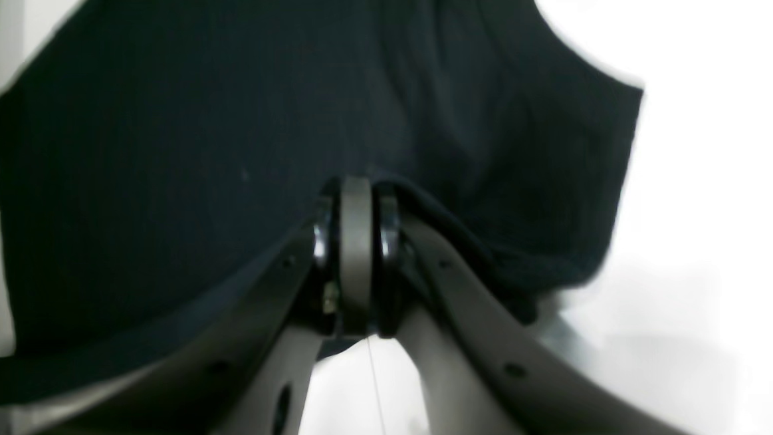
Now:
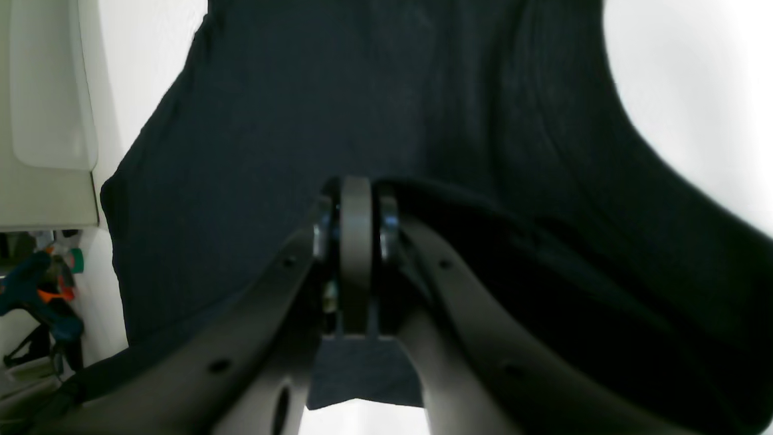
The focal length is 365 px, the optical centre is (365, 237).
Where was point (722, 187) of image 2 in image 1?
[589, 51]
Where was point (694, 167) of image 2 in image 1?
[573, 38]
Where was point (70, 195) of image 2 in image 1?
out of view
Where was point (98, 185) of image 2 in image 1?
out of view
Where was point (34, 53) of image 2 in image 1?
out of view
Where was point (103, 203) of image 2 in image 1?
out of view
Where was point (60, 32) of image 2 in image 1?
out of view
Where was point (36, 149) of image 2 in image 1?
out of view
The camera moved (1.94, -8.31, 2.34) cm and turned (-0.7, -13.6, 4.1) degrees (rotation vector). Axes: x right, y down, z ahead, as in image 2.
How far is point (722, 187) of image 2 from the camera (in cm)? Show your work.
Match in image 1: (589, 51)
Lens distortion: small
Corrected for the turn = (589, 51) rotated by (0.7, 13.6, -4.1) degrees = (715, -16)
Disparity in y = -16 − 187 = -203 px
Pixels from centre = -16 − 237 = -253 px
Depth = (focal length × move down − pixels from centre × move ahead) ÷ disparity = (365 × (-8.31) − (-253) × 2.34) ÷ (-203) = (-3033.15 − (-592.02)) ÷ (-203) = -2441.13 ÷ (-203) = 12.0 cm
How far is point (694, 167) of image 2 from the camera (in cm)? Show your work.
Match in image 1: (573, 38)
Lens distortion: small
Corrected for the turn = (573, 38) rotated by (0.7, 13.6, -4.1) degrees = (691, -27)
Disparity in y = -27 − 167 = -194 px
Pixels from centre = -27 − 237 = -264 px
Depth = (focal length × move down − pixels from centre × move ahead) ÷ disparity = (365 × (-8.31) − (-264) × 2.34) ÷ (-194) = (-3033.15 − (-617.76)) ÷ (-194) = -2415.39 ÷ (-194) = 12.5 cm
